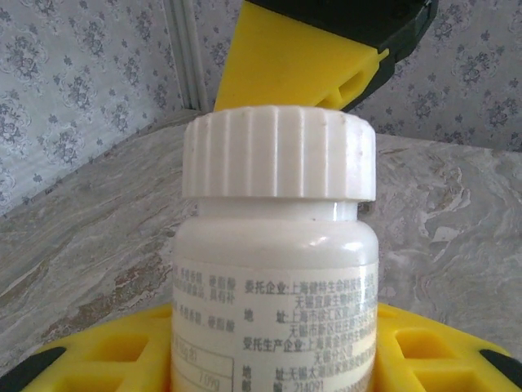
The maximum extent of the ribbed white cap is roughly 3.8 cm.
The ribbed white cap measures 1.5 cm across.
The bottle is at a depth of 4.9 cm.
